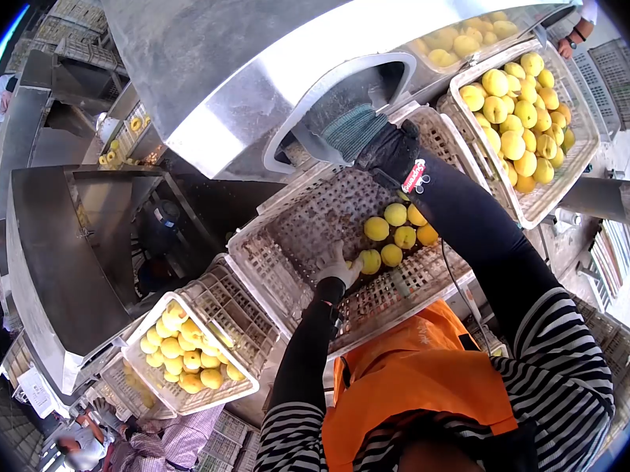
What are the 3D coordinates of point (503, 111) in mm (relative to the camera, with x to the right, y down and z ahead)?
(449, -303, 390)

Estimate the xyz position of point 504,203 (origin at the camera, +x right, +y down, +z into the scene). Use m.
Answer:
(0.426, -0.077, 0.419)

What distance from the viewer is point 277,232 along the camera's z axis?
2.438 ft

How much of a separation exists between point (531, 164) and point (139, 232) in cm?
155.0

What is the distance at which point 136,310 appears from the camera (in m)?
0.512

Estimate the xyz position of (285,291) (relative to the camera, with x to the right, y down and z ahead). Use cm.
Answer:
(-7.5, 13.9, 59.7)

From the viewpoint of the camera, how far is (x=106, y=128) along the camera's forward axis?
87.4cm

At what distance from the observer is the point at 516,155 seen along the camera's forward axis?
397 millimetres

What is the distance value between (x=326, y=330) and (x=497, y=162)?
0.475 m

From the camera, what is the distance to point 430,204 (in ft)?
0.766

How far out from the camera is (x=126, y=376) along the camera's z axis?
847 millimetres

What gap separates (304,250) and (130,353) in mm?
810

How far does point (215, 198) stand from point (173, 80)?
1.519m

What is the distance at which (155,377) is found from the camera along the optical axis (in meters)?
0.712

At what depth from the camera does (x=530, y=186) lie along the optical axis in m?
0.444

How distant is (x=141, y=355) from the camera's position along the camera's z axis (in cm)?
70.6
